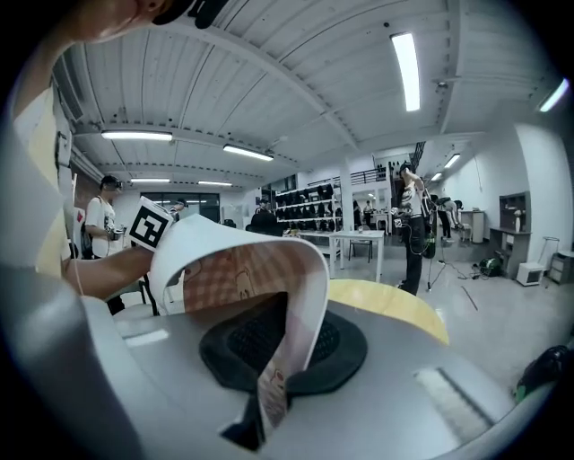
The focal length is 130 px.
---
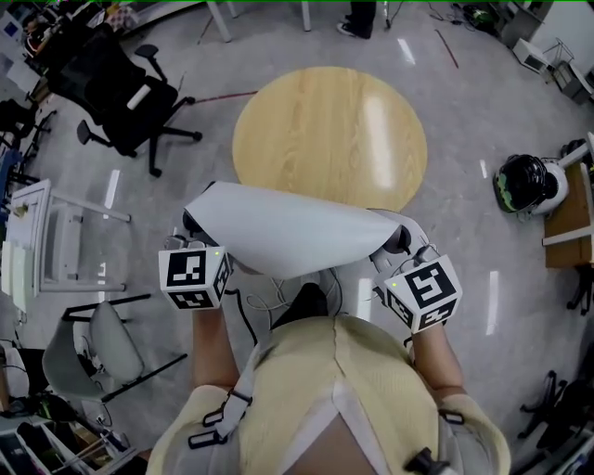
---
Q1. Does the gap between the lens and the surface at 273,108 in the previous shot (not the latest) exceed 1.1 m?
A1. Yes

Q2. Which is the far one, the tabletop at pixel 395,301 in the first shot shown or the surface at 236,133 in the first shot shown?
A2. The surface at 236,133 in the first shot shown

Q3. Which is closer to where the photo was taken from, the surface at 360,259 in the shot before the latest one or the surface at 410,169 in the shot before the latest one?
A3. The surface at 410,169 in the shot before the latest one

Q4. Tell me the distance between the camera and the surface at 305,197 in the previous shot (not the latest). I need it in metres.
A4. 3.65 m

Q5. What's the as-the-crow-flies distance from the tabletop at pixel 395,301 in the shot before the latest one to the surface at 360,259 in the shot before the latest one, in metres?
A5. 2.88 m

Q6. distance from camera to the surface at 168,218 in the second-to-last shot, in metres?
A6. 0.17 m

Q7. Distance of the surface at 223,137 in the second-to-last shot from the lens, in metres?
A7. 2.44 m

